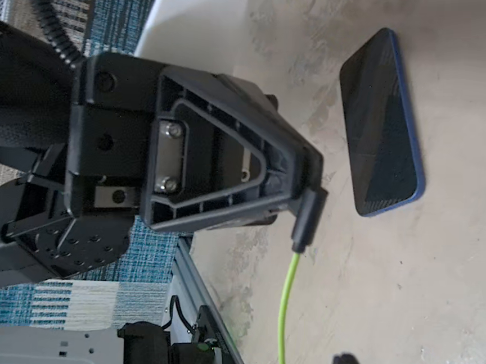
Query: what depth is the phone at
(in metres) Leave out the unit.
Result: 0.332
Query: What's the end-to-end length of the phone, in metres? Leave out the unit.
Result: 0.150
